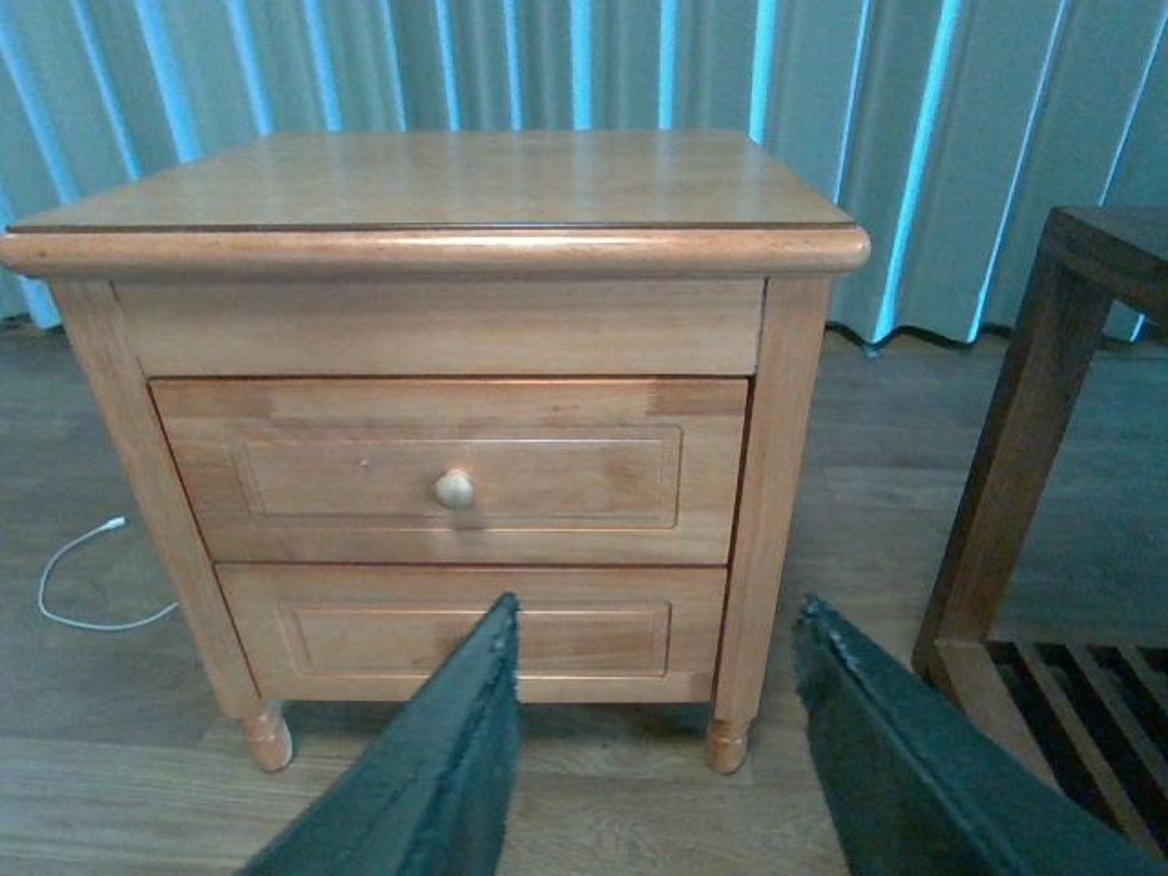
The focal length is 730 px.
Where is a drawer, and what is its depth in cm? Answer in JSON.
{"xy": [586, 473], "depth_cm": 48.6}
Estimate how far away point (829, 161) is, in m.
1.388
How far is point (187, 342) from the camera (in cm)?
44.1
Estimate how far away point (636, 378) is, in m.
0.452
